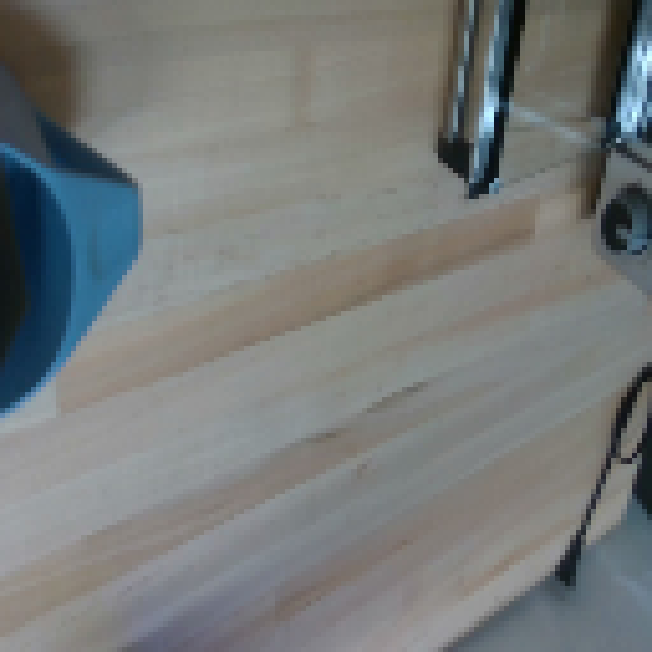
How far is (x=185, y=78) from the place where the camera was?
1.100 ft

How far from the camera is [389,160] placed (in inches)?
16.87

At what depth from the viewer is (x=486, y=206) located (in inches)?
19.67

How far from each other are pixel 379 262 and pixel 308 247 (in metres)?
0.06

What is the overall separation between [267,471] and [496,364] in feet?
0.80

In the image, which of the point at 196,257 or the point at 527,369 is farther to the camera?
the point at 527,369

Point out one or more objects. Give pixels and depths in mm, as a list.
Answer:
- table (333, 384): 474 mm

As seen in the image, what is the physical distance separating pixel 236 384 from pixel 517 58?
24.5 centimetres

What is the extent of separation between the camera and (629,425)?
79.8 cm

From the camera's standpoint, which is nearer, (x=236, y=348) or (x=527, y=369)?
(x=236, y=348)

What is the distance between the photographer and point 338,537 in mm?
546

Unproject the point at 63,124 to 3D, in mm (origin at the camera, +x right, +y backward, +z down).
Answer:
(-127, -306, -72)

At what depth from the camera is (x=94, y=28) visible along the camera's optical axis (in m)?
0.30

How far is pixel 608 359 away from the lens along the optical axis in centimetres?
70.6

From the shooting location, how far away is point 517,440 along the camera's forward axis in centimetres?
65.9

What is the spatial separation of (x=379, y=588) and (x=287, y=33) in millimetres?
410

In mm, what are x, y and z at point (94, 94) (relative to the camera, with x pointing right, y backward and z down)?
(-114, -311, -84)
